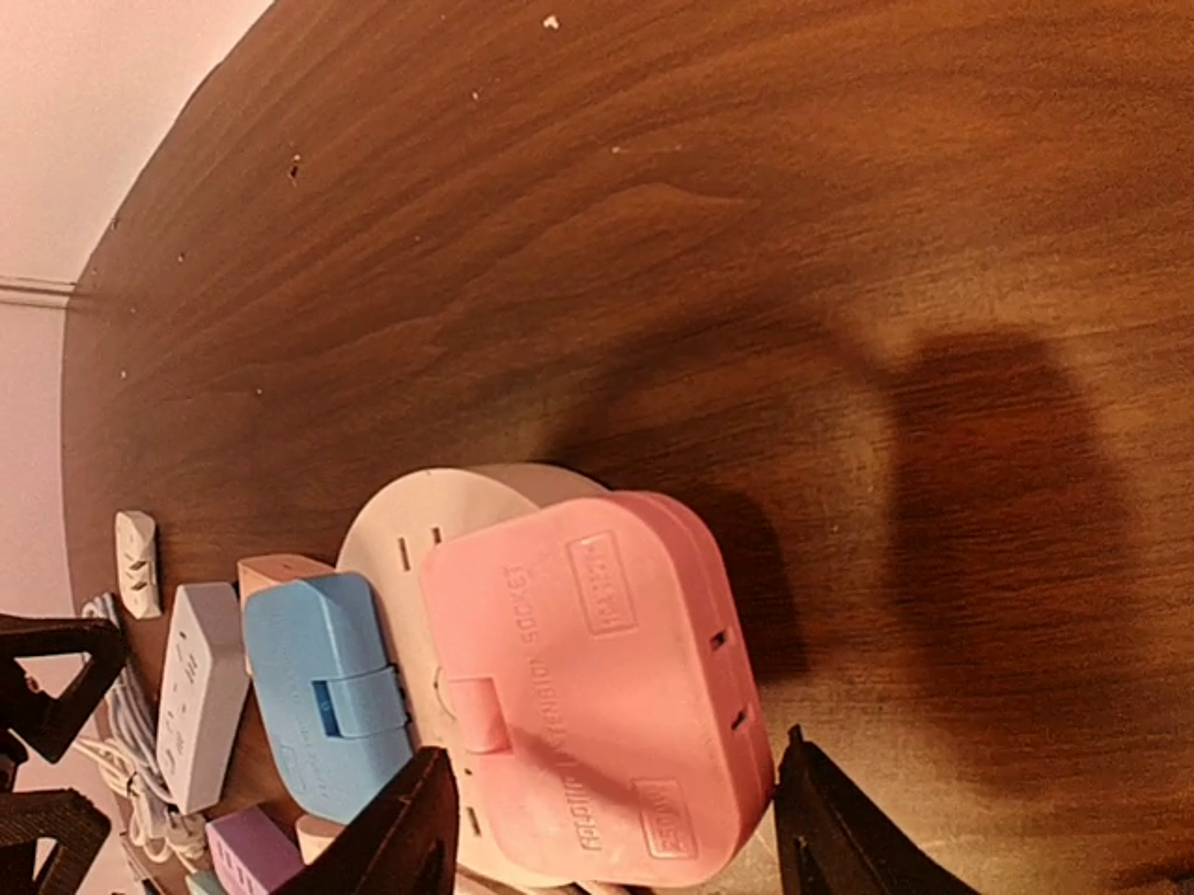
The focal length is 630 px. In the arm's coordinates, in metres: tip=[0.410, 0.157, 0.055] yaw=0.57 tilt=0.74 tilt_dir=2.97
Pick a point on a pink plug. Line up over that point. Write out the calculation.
Pink plug: at (597, 690)
Where the gripper would land: (616, 782)
Offset right in the image ≈ 0.001 m
Offset up in the image ≈ 0.017 m
Image right, in the arm's axes = (cos(yaw), sin(yaw)) = (cos(0.57), sin(0.57)) = (0.842, 0.540)
Image up, in the arm's axes = (-sin(yaw), cos(yaw)) = (-0.540, 0.842)
Move = offset right × image right + offset up × image up = 0.001 × (0.842, 0.540) + 0.017 × (-0.540, 0.842) = (-0.008, 0.015) m
New position = tip + move = (0.410, 0.157) + (-0.008, 0.015) = (0.402, 0.172) m
Length of the move = √((-0.008)² + 0.015²) = 0.017 m
Lined up to begin with (within 0.02 m)? 0.017 < 0.02, so yes
